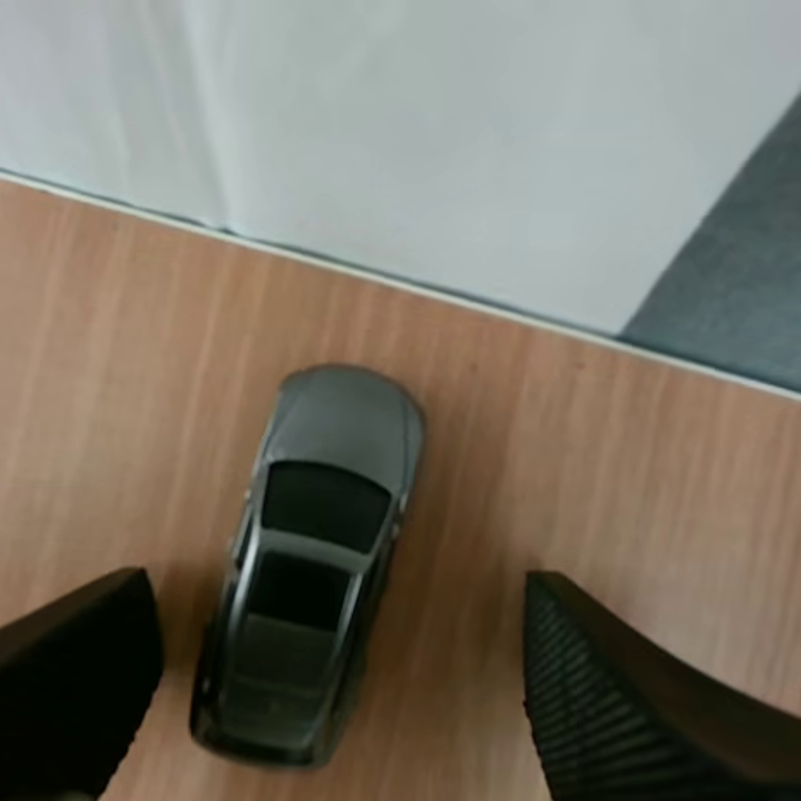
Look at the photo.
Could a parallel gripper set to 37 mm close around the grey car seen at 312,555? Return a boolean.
True
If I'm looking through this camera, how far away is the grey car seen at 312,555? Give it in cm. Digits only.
9.9
